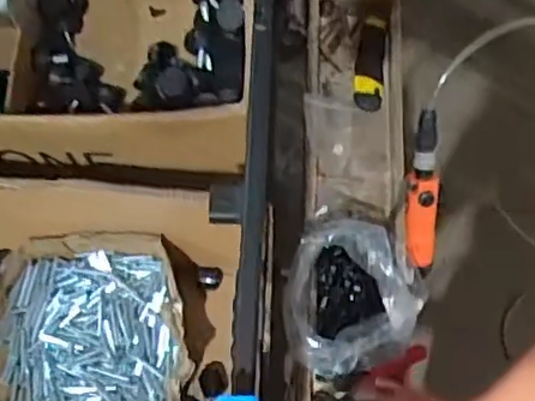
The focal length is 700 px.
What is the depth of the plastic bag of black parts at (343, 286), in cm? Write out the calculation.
Edges: (343, 213), (343, 380)
Actual size ≈ 18.6 cm
Apparent size = 380 - 213 = 167 px
Distance = focal length × actual size / apparent size = 700 × 18.6 / 167 = 78.0 cm
